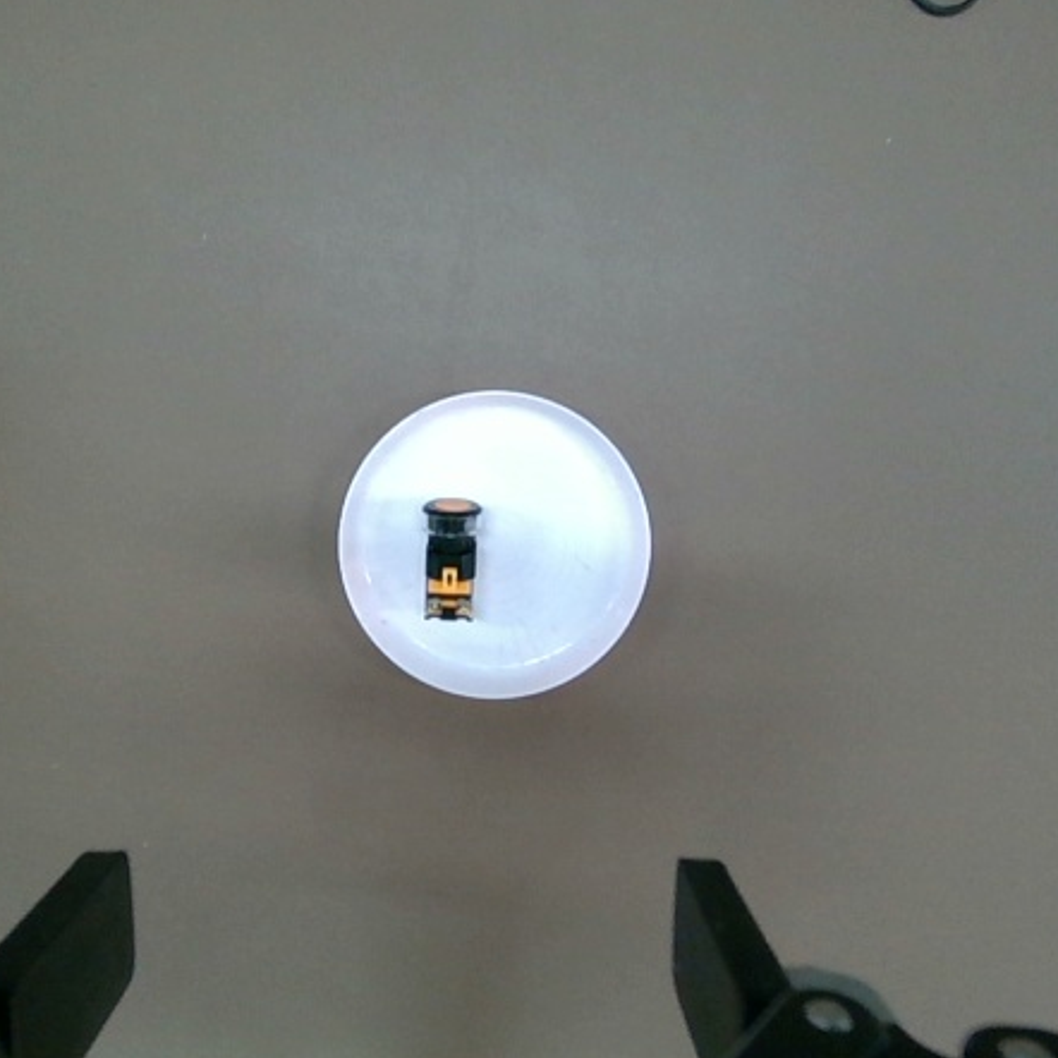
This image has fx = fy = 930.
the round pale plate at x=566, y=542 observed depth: 56.6cm
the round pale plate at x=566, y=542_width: 18.5cm
